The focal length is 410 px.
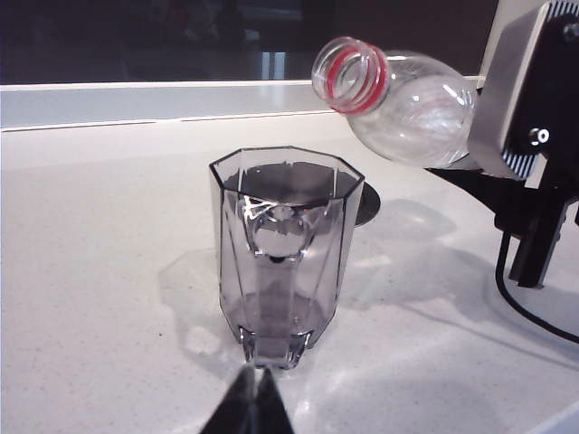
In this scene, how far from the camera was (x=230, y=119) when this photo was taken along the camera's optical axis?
26.45 inches

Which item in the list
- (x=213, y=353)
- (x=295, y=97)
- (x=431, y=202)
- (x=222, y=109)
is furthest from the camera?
(x=295, y=97)

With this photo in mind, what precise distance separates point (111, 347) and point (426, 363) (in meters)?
0.183

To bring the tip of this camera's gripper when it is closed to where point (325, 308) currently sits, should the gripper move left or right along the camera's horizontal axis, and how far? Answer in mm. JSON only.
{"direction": "right", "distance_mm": 25}

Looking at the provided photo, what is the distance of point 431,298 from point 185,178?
0.945 feet

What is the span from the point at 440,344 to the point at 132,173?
1.181 feet

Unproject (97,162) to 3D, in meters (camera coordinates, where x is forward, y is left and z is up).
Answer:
(0.476, 0.230, 0.064)

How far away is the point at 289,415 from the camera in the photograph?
0.206 metres

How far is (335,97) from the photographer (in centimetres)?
20.5

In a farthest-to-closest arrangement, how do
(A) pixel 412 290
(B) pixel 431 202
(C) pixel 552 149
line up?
(B) pixel 431 202
(A) pixel 412 290
(C) pixel 552 149

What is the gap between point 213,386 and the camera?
8.61 inches

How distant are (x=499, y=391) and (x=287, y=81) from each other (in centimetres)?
59.5

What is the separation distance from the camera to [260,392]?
0.217 metres

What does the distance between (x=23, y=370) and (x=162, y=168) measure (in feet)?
0.947

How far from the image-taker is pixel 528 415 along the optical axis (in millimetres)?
216

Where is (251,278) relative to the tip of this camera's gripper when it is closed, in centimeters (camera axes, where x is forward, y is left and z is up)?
(10.1, 1.3, 0.9)

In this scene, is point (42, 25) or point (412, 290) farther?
point (42, 25)

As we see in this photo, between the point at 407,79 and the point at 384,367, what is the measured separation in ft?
0.527

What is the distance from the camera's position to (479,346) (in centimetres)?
25.8

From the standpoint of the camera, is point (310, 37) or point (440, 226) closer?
point (440, 226)

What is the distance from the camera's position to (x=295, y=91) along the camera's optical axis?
712mm

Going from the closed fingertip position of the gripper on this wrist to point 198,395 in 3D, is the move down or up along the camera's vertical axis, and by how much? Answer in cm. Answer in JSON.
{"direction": "down", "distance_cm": 5.4}

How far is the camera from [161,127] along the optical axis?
0.607m

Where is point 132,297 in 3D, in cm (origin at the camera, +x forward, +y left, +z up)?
(27.5, 11.0, -5.3)

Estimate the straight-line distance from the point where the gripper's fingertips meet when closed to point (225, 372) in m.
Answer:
0.143

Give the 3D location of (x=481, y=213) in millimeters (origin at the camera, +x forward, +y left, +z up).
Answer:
(428, -191, 4)

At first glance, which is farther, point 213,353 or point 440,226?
point 440,226
